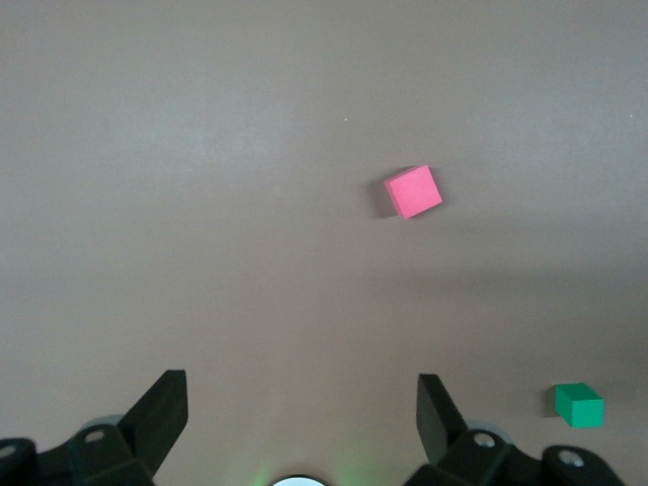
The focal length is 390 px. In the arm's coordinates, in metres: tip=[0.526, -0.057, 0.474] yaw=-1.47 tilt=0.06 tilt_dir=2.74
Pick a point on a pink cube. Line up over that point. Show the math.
Pink cube: at (413, 190)
Going straight down, the gripper lands at: (329, 243)
Error right in the image ≈ 0.123 m
Error up in the image ≈ 0.082 m
Image right, in the arm's axes = (cos(yaw), sin(yaw)) = (cos(-1.47), sin(-1.47)) = (0.101, -0.995)
Image up, in the arm's axes = (-sin(yaw), cos(yaw)) = (0.995, 0.101)
Move = error right * image right + error up * image up = 0.123 * (0.101, -0.995) + 0.082 * (0.995, 0.101) = (0.094, -0.114) m
Target = tip + move = (0.526, -0.057) + (0.094, -0.114) = (0.620, -0.171) m
Length of the move = sqrt(0.094^2 + (-0.114)^2) = 0.148 m
Lined up to begin with (within 0.02 m)? 0.148 >= 0.02, so no
